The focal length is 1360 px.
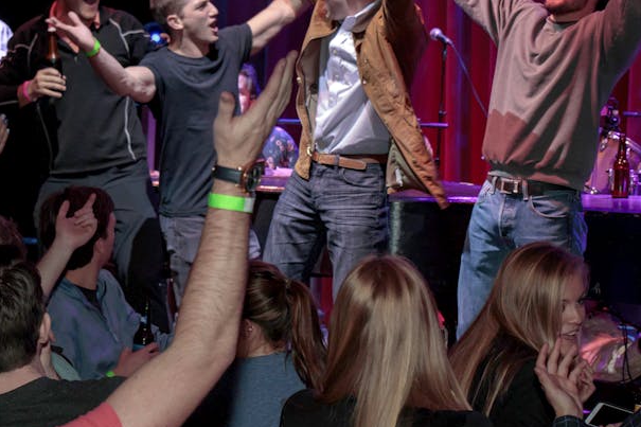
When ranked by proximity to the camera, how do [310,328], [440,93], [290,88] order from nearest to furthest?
[290,88] < [310,328] < [440,93]

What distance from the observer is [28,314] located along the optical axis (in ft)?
8.97

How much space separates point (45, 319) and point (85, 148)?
292cm

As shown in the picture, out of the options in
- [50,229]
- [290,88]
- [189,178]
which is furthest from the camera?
[189,178]

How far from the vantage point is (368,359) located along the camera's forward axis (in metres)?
2.84

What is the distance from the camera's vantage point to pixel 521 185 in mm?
4974

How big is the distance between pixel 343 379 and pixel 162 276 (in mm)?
2991

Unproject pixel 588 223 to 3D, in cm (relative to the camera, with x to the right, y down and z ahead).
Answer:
(102, 4, 520)

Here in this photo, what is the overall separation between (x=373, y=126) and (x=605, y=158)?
1565 mm

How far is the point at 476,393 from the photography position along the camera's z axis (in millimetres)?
3307

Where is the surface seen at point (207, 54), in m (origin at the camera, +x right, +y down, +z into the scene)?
(-0.49, -0.69, 5.86)

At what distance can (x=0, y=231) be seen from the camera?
407 centimetres

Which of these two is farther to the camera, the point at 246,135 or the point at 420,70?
the point at 420,70

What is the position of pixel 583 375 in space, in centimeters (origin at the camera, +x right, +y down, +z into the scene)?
(58, 36, 303)

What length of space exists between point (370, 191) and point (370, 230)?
0.50ft

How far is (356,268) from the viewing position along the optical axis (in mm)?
3114

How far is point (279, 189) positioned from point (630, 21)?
83.7 inches

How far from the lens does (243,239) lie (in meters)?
2.01

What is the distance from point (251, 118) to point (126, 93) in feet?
12.2

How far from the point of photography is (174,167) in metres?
5.75

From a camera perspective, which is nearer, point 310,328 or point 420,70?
point 310,328

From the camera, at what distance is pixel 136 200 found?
588 centimetres

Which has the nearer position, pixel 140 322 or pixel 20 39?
pixel 140 322
